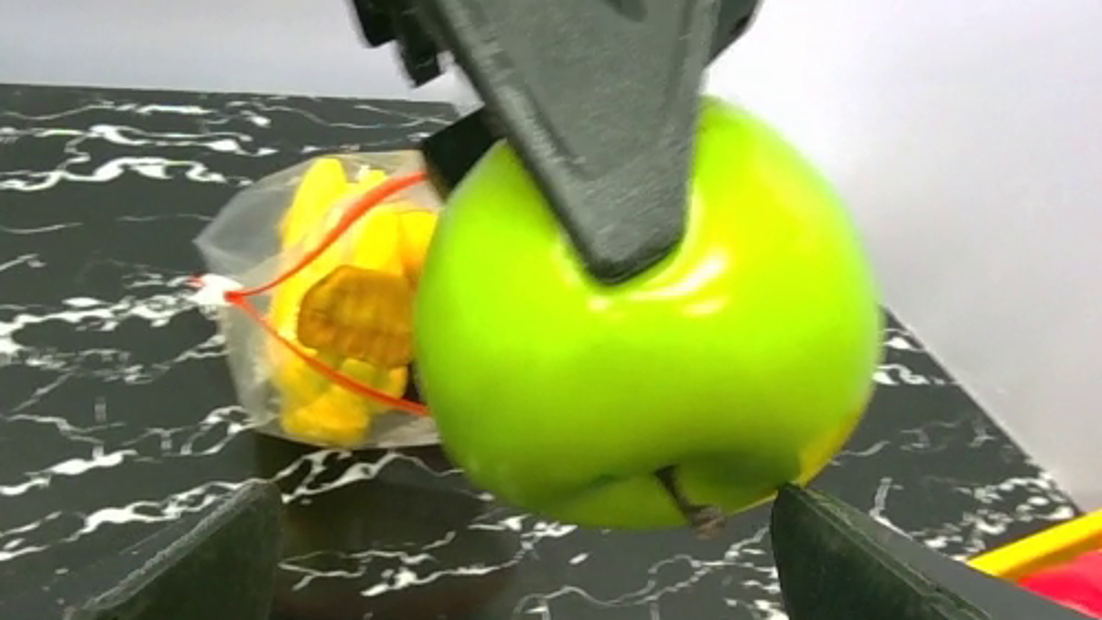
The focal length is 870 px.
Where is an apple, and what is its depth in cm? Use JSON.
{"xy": [653, 400], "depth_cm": 12.4}
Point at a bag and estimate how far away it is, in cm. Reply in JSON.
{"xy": [316, 252], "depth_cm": 35.9}
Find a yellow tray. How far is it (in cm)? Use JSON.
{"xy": [1061, 543], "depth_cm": 49.2}
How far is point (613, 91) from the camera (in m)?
0.117
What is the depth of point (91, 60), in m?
0.649
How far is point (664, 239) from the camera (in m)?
0.117
